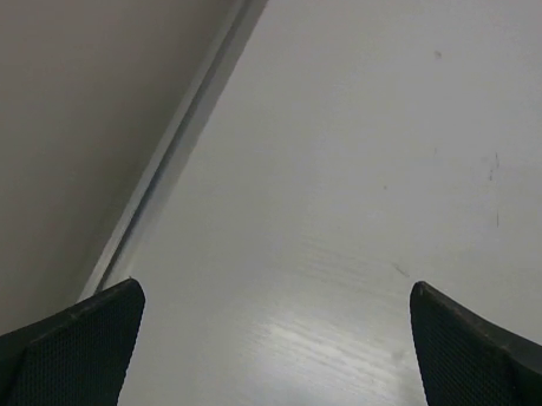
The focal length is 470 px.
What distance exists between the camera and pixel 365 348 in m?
0.268

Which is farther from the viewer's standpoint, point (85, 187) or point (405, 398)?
point (85, 187)

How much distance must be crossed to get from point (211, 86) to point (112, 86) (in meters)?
0.076

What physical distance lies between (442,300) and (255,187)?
22.0cm

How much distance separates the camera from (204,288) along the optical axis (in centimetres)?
31.1

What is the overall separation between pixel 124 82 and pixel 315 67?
15.2 cm

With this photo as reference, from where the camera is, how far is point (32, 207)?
1.085 ft

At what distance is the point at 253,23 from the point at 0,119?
0.209 m

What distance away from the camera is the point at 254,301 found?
29.8 centimetres

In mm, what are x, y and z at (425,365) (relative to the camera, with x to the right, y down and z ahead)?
(45, 47, 130)

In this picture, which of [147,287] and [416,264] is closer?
[416,264]

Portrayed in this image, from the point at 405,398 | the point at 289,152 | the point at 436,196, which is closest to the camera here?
the point at 405,398

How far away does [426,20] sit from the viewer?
35.1cm

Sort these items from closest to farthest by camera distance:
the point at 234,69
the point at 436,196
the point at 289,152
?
the point at 436,196 < the point at 289,152 < the point at 234,69

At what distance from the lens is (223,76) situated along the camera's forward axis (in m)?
0.383

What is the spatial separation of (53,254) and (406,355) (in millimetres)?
264

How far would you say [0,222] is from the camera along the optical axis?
0.312m

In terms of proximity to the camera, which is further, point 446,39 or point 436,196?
point 446,39

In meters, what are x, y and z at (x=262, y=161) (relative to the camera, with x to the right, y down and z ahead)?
(-0.006, -0.030, 0.338)

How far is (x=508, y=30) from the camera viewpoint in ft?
1.081

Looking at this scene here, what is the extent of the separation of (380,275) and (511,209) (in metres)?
0.090

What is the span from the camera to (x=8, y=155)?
30.6 cm

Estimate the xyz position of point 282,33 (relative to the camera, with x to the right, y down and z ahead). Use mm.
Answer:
(10, -136, 384)
